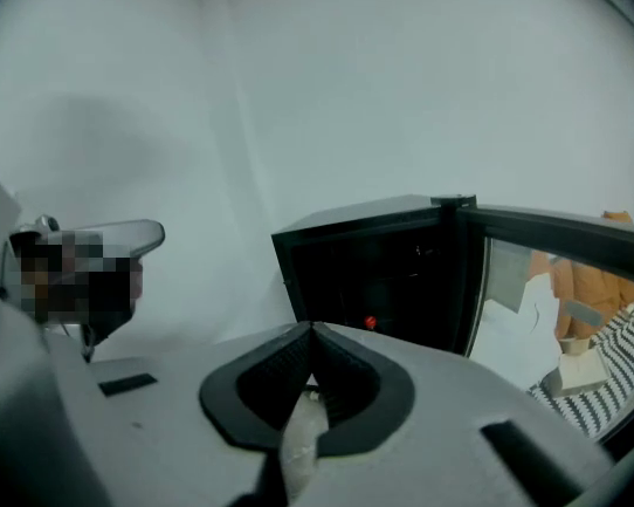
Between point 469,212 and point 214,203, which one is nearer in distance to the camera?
point 469,212

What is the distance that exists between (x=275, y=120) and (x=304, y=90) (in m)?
0.16

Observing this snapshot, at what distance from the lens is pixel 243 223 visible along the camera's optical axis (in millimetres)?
695

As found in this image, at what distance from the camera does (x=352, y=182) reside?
0.58 m

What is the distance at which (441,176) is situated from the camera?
50.0 centimetres

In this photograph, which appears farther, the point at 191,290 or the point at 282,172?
the point at 282,172

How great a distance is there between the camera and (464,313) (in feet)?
0.85

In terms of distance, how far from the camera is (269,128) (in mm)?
572

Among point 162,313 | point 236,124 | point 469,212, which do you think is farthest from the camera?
point 236,124

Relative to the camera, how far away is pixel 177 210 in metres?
0.44

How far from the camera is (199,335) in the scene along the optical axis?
1.545 ft

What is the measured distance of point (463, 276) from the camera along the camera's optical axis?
247mm

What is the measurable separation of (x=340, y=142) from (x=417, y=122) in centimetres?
27.3

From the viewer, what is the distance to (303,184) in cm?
62.2

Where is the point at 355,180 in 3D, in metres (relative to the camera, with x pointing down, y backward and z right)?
(-0.251, -0.578, 0.134)

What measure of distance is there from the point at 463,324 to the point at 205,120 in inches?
39.68

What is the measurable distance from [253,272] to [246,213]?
255mm

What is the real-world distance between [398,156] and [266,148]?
49.0cm

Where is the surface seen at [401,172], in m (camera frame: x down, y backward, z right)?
(-0.269, -0.531, 0.290)

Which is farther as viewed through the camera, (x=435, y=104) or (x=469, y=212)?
(x=435, y=104)

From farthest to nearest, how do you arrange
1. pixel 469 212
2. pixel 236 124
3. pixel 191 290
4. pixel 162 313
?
pixel 236 124 → pixel 191 290 → pixel 162 313 → pixel 469 212

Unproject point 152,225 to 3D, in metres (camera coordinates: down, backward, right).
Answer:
(-0.023, -0.123, -0.149)

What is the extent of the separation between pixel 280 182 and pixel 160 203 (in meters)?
0.42
